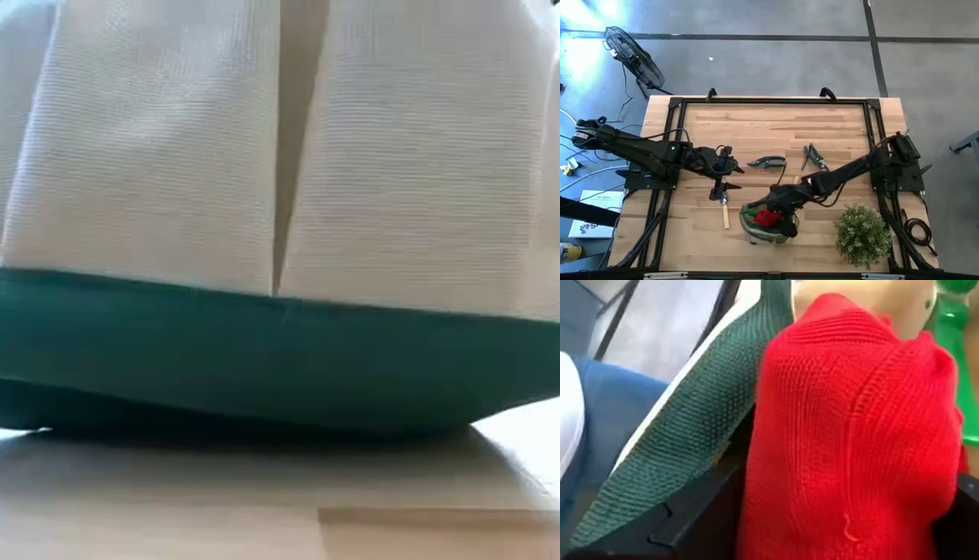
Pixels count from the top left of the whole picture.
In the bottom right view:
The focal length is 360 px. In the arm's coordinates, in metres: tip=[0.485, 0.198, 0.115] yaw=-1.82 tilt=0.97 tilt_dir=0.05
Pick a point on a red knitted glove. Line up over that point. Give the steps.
Red knitted glove: pixel (850, 451)
Spot straight below the gripper: (835, 466)
Offset right in the image ~ 0.013 m
Offset up in the image ~ -0.009 m (as if seen from straight overhead; perspective puts the point's pixel above the landing spot)
Image right, in the arm's axes = (cos(yaw), sin(yaw)) = (cos(-1.82), sin(-1.82)) = (-0.247, -0.969)
Image up, in the arm's axes = (-sin(yaw), cos(yaw)) = (0.969, -0.247)
Move = offset right * image right + offset up * image up = 0.013 * (-0.247, -0.969) + (-0.009) * (0.969, -0.247) = (-0.012, -0.010) m
Goal = tip + move = (0.485, 0.198) + (-0.012, -0.010) = (0.473, 0.188) m
Length of the move = sqrt((-0.012)**2 + (-0.010)**2) = 0.016 m
Already lined up (within 0.02 m)? 0.016 < 0.02, so yes
